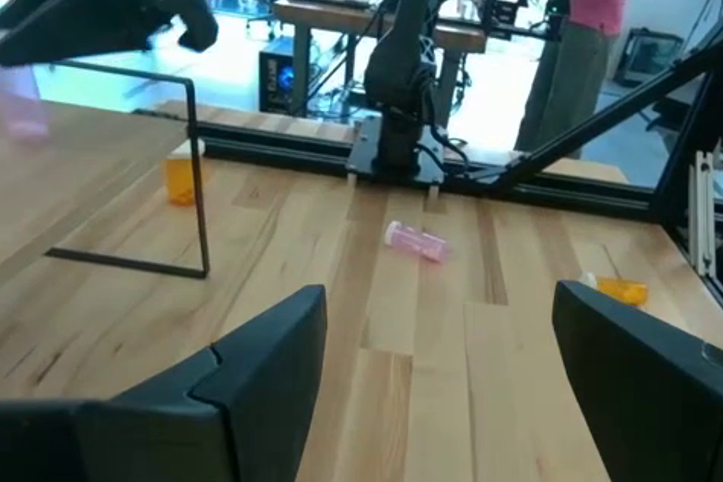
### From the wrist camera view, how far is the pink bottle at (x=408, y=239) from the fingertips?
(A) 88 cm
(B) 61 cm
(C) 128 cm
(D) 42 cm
(D) 42 cm

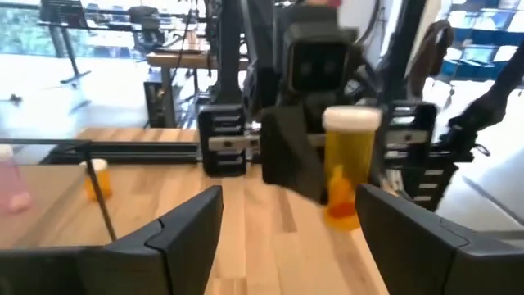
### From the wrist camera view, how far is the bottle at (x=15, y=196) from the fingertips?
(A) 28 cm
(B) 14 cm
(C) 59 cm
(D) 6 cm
(A) 28 cm

